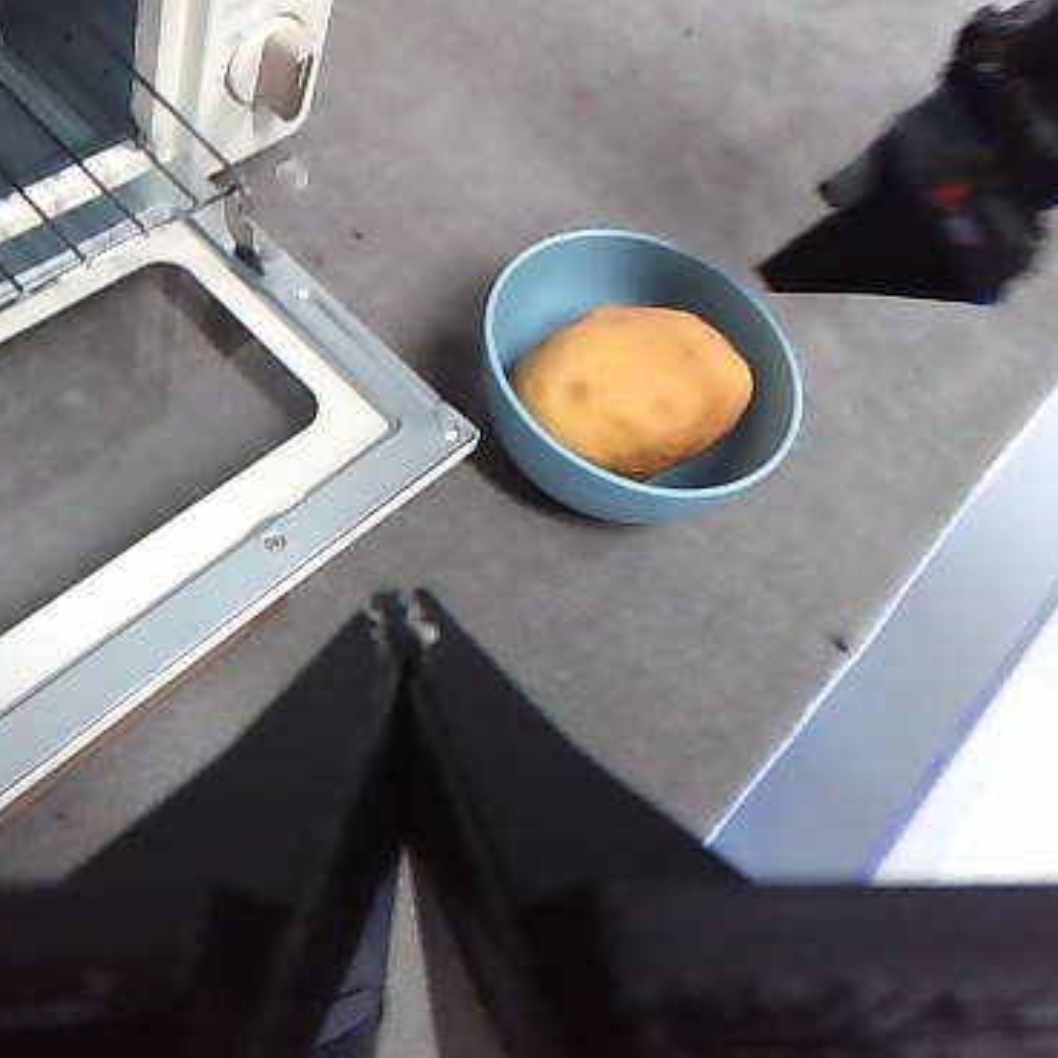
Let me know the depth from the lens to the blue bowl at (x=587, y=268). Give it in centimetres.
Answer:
roughly 51.5 cm
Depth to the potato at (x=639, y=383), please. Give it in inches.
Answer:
roughly 18.6 in
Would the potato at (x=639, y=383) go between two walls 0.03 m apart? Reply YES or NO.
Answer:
NO
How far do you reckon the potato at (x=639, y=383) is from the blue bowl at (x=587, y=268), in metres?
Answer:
roughly 0.064 m
